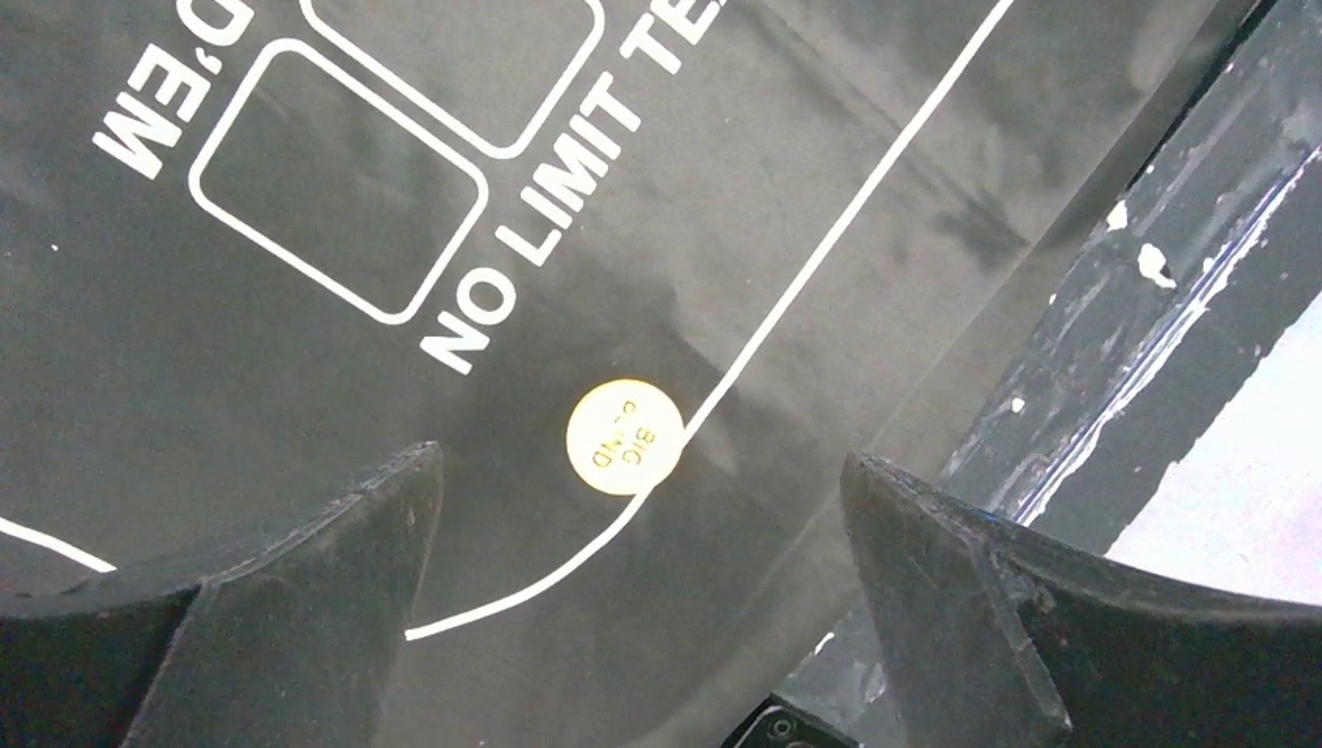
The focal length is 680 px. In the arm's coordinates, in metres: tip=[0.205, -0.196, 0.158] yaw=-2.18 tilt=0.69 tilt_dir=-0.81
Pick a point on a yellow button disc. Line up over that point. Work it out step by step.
Yellow button disc: pixel (624, 438)
Where the gripper would land: (588, 357)
Offset right in the image ~ 0.015 m
Offset up in the image ~ -0.036 m
Image right, in the arm's axes = (cos(yaw), sin(yaw)) = (cos(-2.18), sin(-2.18)) = (-0.572, -0.820)
Image up, in the arm's axes = (-sin(yaw), cos(yaw)) = (0.820, -0.572)
Move = offset right * image right + offset up * image up = 0.015 * (-0.572, -0.820) + (-0.036) * (0.820, -0.572) = (-0.038, 0.008) m
New position = tip + move = (0.205, -0.196) + (-0.038, 0.008) = (0.167, -0.188) m
Distance to move = sqrt((-0.038)**2 + 0.008**2) = 0.039 m
Lined up already (within 0.02 m)? 0.039 >= 0.02, so no
